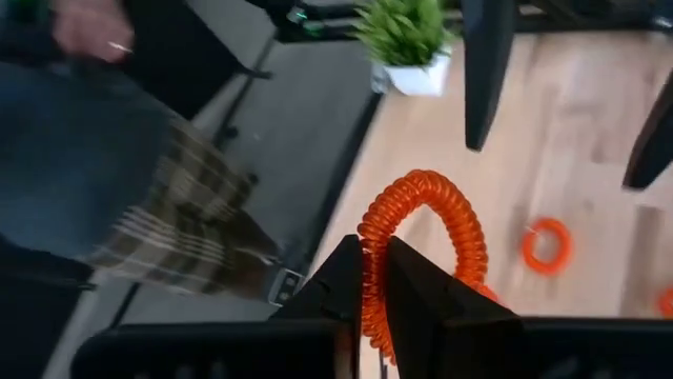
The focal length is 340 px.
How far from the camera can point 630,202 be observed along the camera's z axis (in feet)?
1.08

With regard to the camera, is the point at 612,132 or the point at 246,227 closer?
the point at 612,132

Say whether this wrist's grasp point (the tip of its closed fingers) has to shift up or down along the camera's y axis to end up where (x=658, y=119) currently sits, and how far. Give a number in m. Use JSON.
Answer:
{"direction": "up", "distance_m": 0.037}

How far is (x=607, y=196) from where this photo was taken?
13.38 inches

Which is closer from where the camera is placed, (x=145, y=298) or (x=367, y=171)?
(x=367, y=171)

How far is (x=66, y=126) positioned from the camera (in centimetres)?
62.9

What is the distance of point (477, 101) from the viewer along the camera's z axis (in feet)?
0.37

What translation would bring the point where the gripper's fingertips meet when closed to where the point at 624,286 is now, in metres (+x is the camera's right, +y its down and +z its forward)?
(0.244, 0.069, 0.196)

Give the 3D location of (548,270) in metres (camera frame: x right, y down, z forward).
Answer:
(0.202, 0.079, 0.333)

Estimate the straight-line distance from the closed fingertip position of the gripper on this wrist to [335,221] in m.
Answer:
0.35

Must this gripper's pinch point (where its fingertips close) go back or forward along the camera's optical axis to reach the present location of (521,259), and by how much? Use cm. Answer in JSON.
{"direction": "forward", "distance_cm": 24.0}

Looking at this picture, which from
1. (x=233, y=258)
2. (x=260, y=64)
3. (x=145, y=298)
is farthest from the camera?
(x=260, y=64)

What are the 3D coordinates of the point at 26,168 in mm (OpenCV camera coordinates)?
(-559, -37, 597)

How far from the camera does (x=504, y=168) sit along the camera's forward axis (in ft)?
1.30

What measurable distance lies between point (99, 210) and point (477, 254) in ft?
2.64

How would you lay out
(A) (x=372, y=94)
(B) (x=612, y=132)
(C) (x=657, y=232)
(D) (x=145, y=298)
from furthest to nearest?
(D) (x=145, y=298), (A) (x=372, y=94), (B) (x=612, y=132), (C) (x=657, y=232)

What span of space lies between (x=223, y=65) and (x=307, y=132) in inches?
33.86

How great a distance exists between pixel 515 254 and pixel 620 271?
0.09m

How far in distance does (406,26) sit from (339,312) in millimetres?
392

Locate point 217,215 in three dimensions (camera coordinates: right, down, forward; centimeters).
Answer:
(-37.7, 7.7, 102.2)

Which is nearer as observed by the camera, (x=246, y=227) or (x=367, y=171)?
(x=367, y=171)

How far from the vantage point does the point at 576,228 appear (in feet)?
1.11

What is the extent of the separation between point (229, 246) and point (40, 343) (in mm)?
1695

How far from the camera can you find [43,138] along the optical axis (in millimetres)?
603

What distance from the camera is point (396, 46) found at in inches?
16.12

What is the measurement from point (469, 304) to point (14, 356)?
2607 mm

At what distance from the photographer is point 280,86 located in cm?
212.6
